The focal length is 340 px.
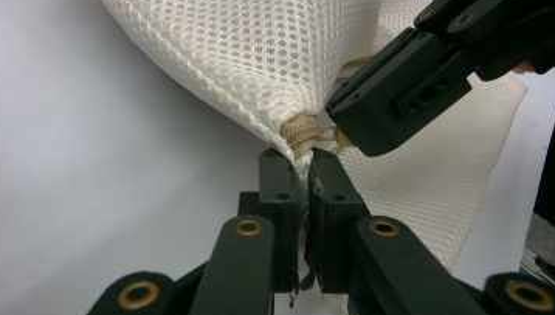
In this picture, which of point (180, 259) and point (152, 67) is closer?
point (180, 259)

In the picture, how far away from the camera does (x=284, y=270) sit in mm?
78

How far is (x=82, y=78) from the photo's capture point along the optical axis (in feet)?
0.55

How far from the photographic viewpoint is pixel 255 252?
6.1cm

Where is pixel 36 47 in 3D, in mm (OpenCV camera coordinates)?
(-126, -58, 170)

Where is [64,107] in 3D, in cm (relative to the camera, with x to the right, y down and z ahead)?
(-9.9, -2.3, 15.2)

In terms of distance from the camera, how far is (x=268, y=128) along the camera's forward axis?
0.320 ft

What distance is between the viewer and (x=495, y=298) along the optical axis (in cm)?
5.4

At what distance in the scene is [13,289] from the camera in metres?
0.10

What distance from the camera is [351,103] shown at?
3.67 inches

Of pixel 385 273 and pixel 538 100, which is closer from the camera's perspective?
pixel 385 273

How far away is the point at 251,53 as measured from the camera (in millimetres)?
102

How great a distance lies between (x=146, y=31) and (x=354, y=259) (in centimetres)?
9.1

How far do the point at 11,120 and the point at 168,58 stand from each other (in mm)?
88

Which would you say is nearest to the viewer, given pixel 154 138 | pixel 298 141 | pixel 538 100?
pixel 298 141

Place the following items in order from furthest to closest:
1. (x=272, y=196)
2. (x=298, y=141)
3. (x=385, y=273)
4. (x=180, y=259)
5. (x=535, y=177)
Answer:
(x=535, y=177) > (x=180, y=259) > (x=298, y=141) > (x=272, y=196) > (x=385, y=273)

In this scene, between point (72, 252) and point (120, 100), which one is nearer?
point (72, 252)

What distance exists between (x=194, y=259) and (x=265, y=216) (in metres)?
0.07

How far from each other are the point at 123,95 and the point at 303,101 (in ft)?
0.37

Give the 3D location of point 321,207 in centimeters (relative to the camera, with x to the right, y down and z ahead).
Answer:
(1.0, 1.1, 7.7)

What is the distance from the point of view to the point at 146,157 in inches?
5.93

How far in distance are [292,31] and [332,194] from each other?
0.185 ft
